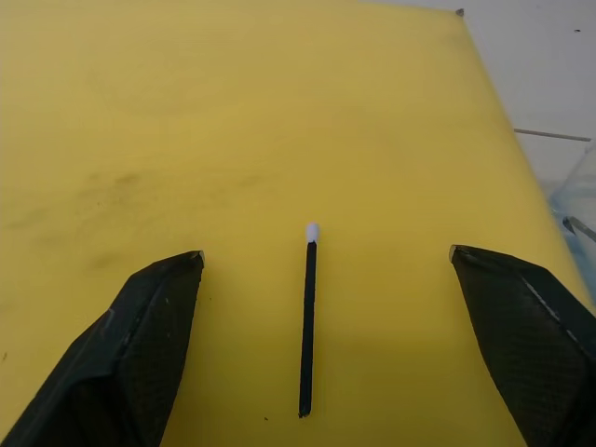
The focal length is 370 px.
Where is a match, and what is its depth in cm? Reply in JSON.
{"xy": [307, 319], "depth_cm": 9.5}
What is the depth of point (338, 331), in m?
0.094
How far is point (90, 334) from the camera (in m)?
0.063
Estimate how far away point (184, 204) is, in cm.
11.6
